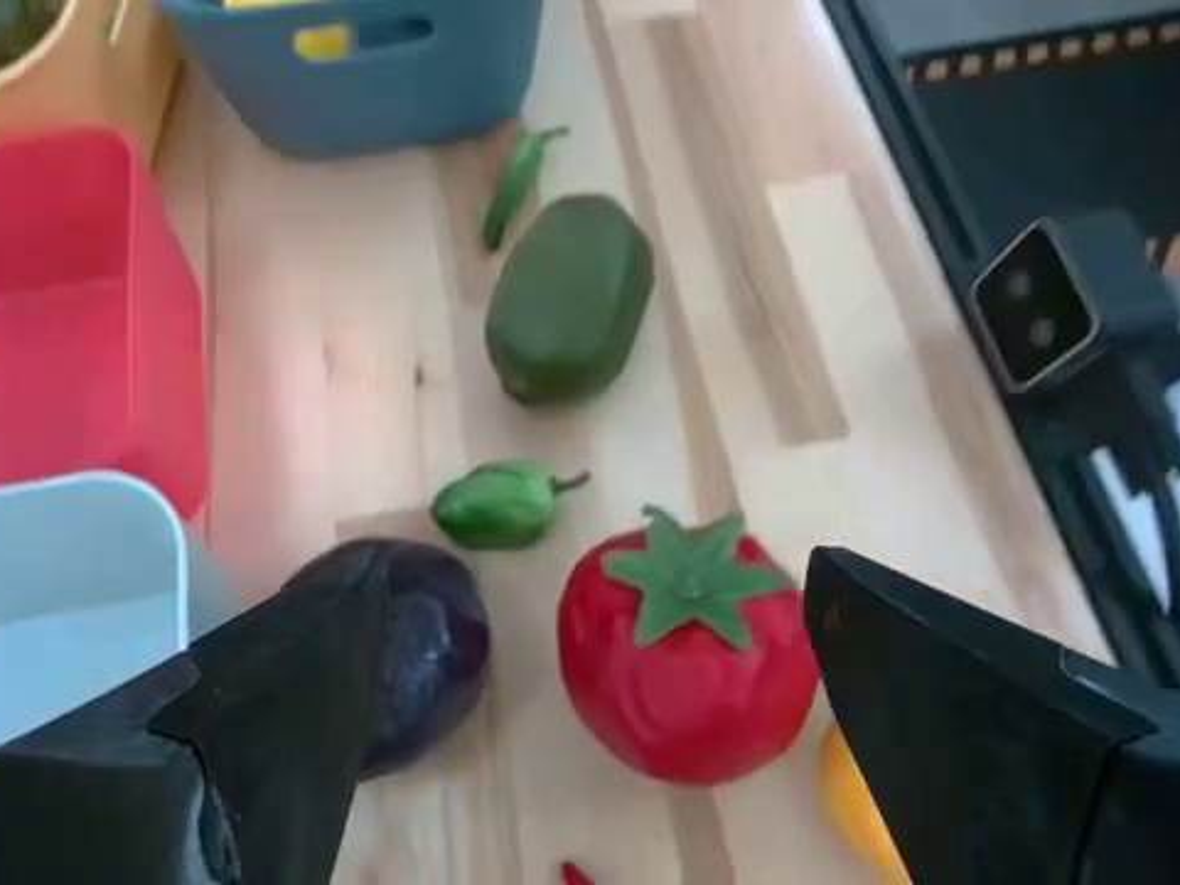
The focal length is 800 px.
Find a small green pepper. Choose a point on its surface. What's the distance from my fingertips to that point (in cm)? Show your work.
Where the fingertips would meet: pixel (598, 590), depth ≈ 11.0 cm
Small green pepper: pixel (505, 502), depth ≈ 24.6 cm
Ahead = object depth - fingertip depth = 24.6 - 11.0 = 13.6 cm
Right of the fingertips ≈ -1.6 cm
Down from the fingertips ≈ -0.3 cm
Distance = √(ahead² + right² + down²) = √(13.6² + (-1.6)² + (-0.3)²) = 13.7 cm
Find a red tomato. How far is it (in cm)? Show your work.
Pixel: (684, 645)
Opposite edges: (600, 547), (773, 755)
Size in the image = √((773 - 600)² + (755 - 547)²) = 271 px
True size ≈ 6.4 cm
Depth = focal length · true size / size in the image = 800 · 6.4 / 271 = 18.9 cm
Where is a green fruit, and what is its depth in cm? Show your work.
Pixel: (569, 296)
Opposite edges: (531, 404), (609, 197)
Size in the image = √((609 - 531)² + (404 - 197)²) = 221 px
True size ≈ 7.3 cm
Depth = focal length · true size / size in the image = 800 · 7.3 / 221 = 26.4 cm
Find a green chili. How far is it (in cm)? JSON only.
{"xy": [517, 185], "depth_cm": 31.0}
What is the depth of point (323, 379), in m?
0.287
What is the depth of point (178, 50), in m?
0.340
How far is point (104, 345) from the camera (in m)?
0.295
